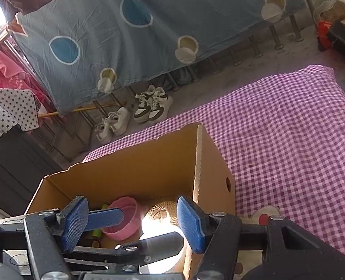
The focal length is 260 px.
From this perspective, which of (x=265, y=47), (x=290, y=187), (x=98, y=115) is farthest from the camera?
(x=98, y=115)

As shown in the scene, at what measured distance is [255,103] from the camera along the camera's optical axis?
0.43 m

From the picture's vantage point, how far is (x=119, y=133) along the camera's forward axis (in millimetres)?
1618

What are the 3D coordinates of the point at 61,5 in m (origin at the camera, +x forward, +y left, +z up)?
(1.310, 0.620, 0.792)

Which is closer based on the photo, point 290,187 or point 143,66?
point 290,187

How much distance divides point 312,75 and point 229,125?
0.17 metres

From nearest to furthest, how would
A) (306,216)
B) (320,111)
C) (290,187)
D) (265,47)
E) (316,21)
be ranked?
1. (306,216)
2. (290,187)
3. (320,111)
4. (316,21)
5. (265,47)

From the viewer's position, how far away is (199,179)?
0.24m

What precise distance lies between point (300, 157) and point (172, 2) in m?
1.22

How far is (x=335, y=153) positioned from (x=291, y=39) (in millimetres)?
1344

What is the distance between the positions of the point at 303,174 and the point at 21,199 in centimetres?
123.2

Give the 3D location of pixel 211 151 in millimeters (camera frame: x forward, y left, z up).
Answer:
(291, -43, -13)

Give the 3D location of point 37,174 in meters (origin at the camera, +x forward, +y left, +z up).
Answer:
(1.252, 0.697, -0.182)

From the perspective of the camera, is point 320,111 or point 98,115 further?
point 98,115

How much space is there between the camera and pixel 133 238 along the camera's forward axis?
0.36 metres

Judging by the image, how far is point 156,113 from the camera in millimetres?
1474

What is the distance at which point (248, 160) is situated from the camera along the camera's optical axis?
36.9cm

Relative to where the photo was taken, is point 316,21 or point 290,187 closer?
point 290,187

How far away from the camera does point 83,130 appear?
73.39 inches

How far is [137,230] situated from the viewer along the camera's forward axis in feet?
1.21

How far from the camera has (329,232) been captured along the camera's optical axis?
23.1cm

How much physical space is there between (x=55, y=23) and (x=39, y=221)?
1.63m

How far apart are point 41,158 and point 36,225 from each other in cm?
138.0
